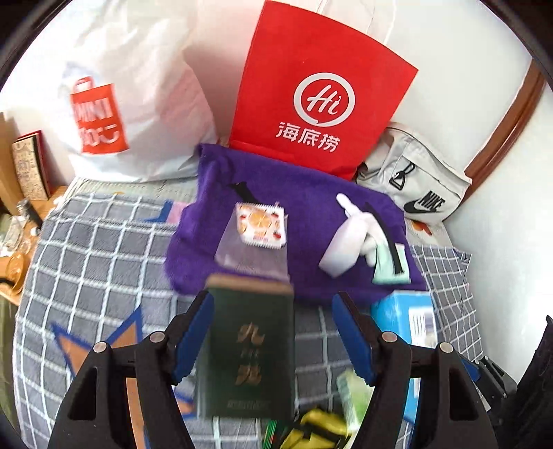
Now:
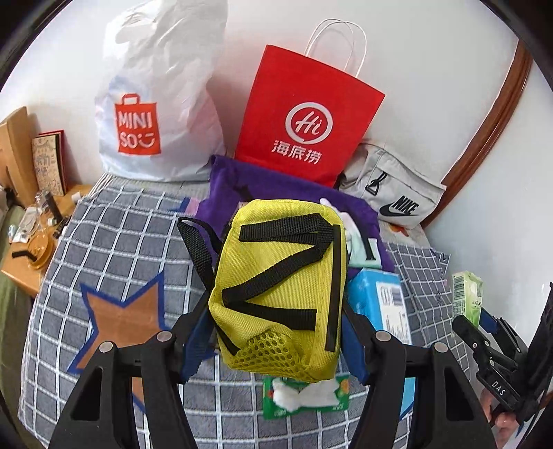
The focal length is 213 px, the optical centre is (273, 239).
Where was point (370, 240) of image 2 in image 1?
[397, 247]
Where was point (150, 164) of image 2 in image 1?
[119, 163]
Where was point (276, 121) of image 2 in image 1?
[281, 97]
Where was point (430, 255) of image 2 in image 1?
[453, 256]
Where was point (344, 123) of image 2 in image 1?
[368, 101]
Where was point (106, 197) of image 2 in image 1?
[75, 208]
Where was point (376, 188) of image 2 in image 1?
[401, 182]
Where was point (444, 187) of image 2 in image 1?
[470, 180]
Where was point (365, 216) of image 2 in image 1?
[391, 216]
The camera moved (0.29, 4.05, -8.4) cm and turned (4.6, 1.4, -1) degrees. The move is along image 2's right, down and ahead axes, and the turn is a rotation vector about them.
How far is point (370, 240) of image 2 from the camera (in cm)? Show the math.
In image 1: (397, 247)
Lens distortion: too large to triangulate
Depth: about 39.5 cm
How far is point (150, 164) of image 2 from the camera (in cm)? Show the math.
In image 1: (119, 163)
Lens distortion: too large to triangulate
Depth: about 29.2 cm
